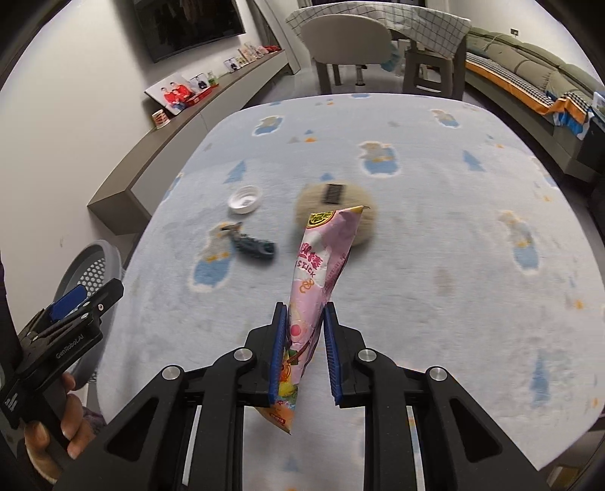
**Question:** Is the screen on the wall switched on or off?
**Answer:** It looks switched off

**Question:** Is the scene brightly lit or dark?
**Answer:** Brightly lit

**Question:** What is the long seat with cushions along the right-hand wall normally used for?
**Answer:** Sitting or lounging

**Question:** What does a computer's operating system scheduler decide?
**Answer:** It decides which process or thread runs on the processor and when.

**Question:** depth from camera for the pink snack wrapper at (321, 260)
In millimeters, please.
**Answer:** The pink snack wrapper at (321, 260) sits about 121 mm away.

